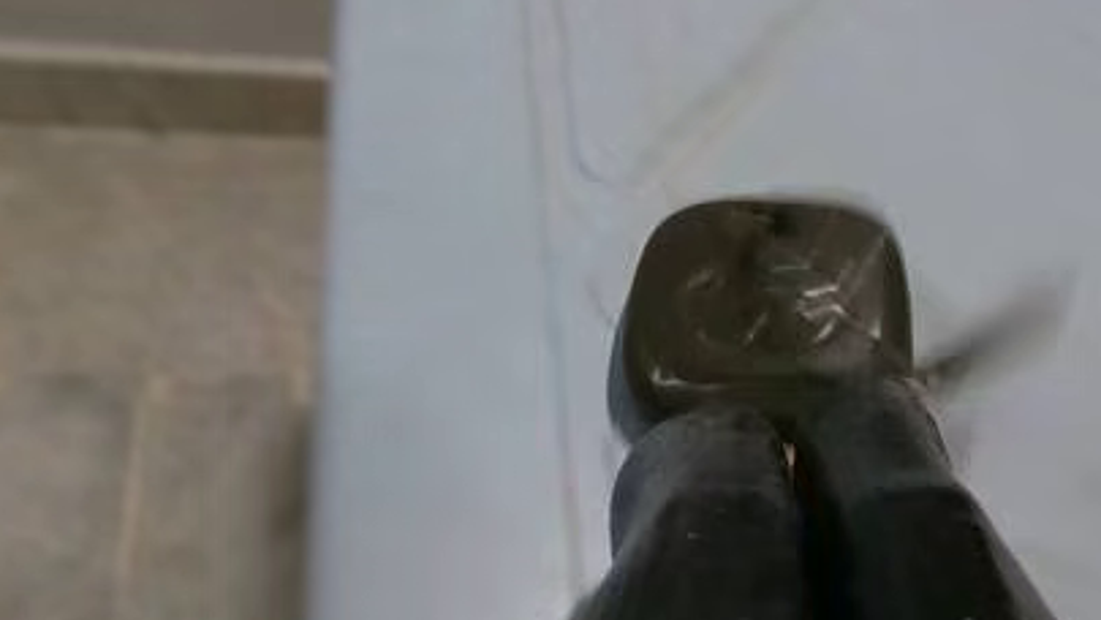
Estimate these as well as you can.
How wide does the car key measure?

About 0.035 m.

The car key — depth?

Around 0.125 m.

